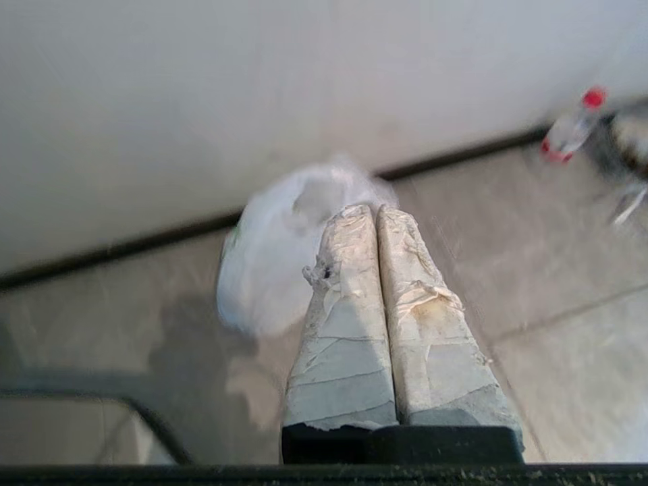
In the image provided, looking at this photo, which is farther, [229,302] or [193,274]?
[193,274]

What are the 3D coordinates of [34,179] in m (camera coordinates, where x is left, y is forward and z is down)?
(0.410, 0.622, -0.089)

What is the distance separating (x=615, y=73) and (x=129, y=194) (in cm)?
94.3

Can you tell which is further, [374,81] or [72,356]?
[72,356]

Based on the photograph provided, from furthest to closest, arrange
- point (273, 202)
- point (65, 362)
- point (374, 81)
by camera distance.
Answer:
1. point (65, 362)
2. point (374, 81)
3. point (273, 202)

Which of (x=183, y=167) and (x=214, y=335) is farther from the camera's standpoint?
(x=214, y=335)

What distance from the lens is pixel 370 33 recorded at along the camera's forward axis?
587 mm

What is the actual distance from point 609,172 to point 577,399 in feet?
1.66

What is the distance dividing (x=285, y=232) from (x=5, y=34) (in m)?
0.36

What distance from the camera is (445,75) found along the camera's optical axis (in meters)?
0.70

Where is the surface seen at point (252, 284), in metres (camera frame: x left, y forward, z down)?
(0.105, 0.648, 0.062)

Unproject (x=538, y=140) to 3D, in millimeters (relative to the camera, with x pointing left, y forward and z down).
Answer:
(-484, 963, -230)

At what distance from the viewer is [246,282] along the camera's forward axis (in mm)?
650

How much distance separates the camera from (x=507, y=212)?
34.75 inches

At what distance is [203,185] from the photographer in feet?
2.46

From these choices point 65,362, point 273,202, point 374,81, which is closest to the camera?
point 273,202

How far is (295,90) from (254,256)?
0.25 m

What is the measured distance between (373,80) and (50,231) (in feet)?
1.90

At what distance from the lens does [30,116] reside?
535mm

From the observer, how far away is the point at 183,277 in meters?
0.82

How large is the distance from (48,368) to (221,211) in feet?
1.31

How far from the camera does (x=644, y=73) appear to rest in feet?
2.89

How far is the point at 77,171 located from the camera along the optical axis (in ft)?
2.07
